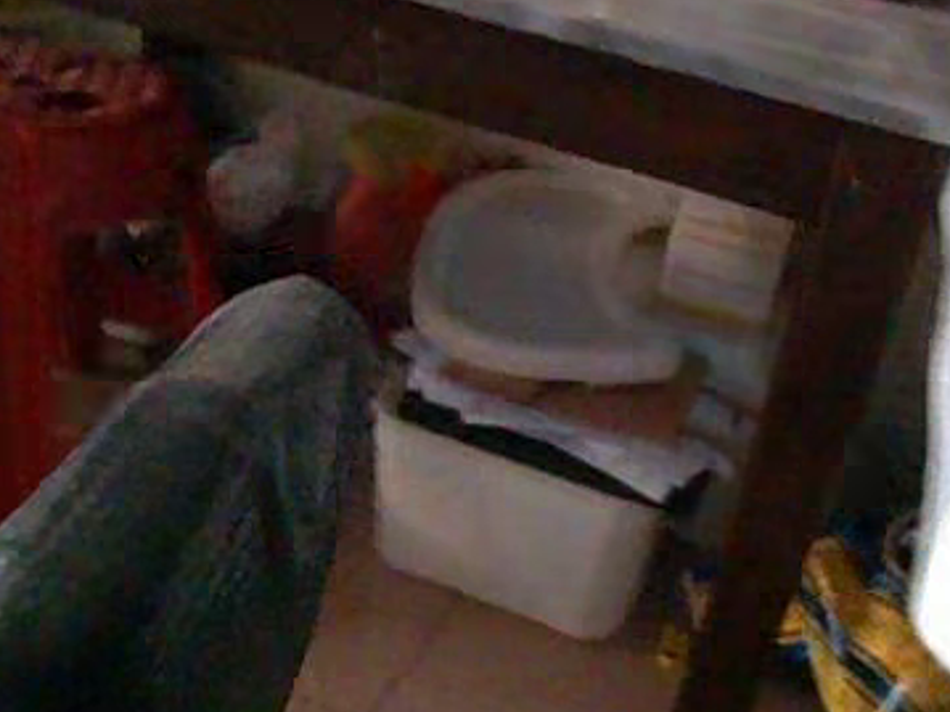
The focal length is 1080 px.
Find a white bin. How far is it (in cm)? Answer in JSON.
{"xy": [554, 549], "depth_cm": 107.4}
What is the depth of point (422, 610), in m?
1.118
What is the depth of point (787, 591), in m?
0.798
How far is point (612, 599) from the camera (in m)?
1.099
